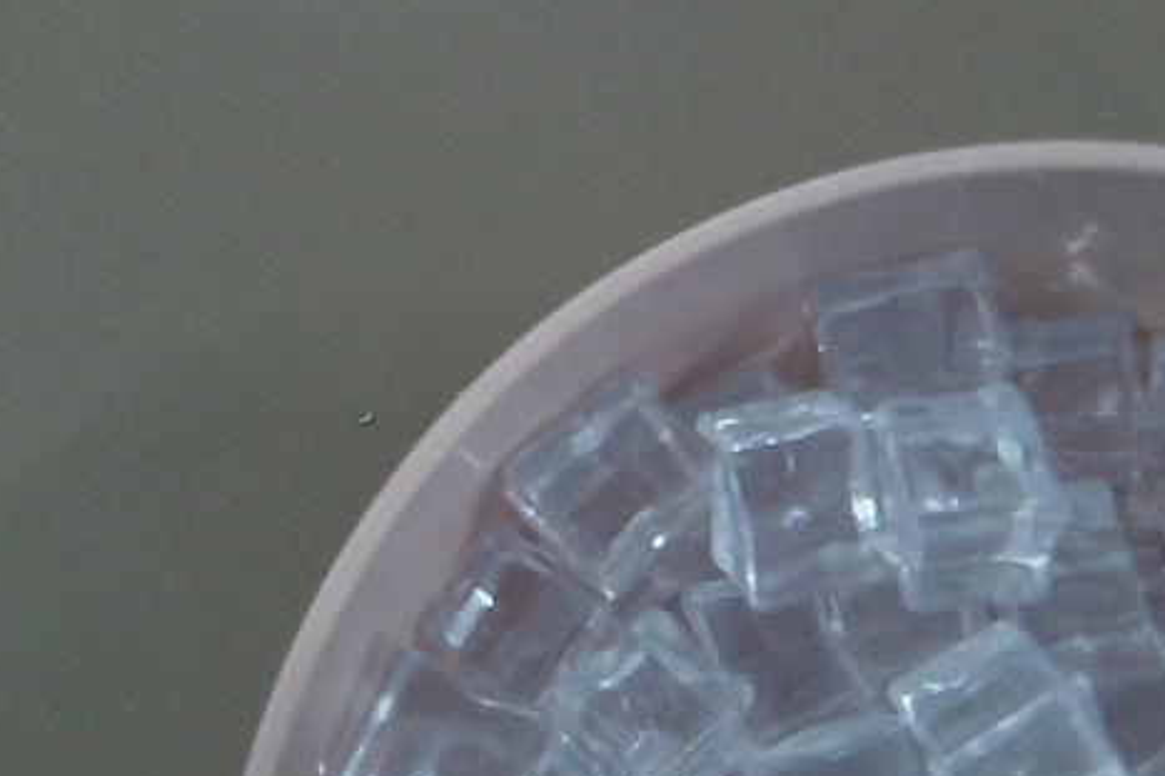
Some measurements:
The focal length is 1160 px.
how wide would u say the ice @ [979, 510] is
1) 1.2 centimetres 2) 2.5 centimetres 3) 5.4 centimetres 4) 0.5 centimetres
2) 2.5 centimetres
